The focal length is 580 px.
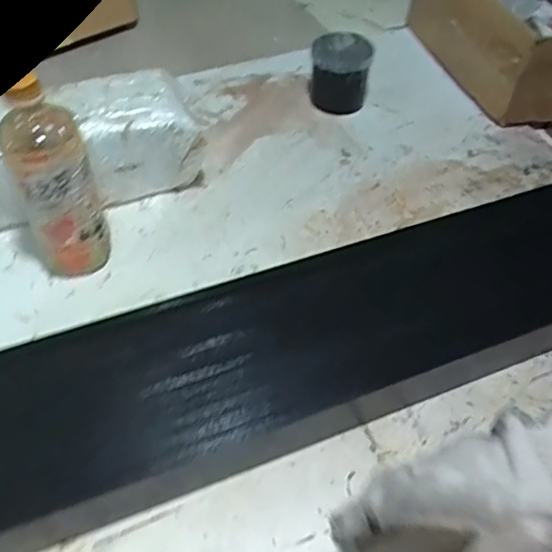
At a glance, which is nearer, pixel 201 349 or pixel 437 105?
pixel 201 349

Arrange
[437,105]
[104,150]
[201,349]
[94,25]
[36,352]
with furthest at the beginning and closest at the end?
[94,25], [437,105], [104,150], [36,352], [201,349]

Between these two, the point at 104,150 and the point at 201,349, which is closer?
the point at 201,349

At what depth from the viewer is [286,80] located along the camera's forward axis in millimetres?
907

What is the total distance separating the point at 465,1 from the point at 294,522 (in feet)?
2.223

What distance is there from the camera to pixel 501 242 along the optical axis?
62.5 centimetres

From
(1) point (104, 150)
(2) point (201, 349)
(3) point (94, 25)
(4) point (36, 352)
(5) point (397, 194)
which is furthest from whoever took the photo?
(3) point (94, 25)

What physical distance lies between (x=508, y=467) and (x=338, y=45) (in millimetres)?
631

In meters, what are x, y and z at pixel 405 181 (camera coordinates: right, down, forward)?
(0.158, -0.116, 0.712)

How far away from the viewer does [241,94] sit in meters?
0.835

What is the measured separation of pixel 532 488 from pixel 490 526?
0.030 m

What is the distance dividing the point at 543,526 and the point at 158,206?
0.515 metres

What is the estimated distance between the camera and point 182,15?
0.985 m

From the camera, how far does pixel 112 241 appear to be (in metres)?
0.640

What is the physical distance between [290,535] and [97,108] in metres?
0.458

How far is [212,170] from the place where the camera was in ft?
2.372

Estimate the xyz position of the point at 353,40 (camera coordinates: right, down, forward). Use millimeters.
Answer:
(105, -318, 789)

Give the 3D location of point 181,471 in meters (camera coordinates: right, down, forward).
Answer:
(-0.073, 0.152, 0.455)

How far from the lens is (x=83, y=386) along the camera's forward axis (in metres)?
0.527

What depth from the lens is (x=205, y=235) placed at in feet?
2.152

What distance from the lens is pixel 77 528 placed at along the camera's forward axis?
0.438 m

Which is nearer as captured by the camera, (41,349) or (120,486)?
(120,486)

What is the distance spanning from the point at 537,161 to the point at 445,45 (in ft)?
0.884
